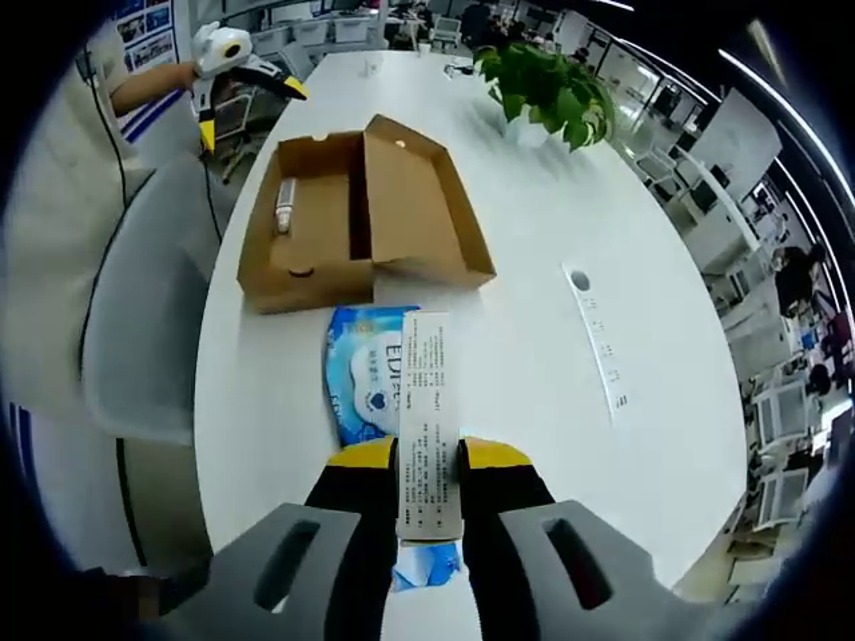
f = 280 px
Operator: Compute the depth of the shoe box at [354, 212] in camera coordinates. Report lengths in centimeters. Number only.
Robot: 41.8
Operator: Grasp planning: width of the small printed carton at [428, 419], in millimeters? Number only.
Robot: 26
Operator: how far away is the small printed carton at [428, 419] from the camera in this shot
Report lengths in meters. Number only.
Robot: 0.120
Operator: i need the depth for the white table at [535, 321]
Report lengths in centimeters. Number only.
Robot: 38.1
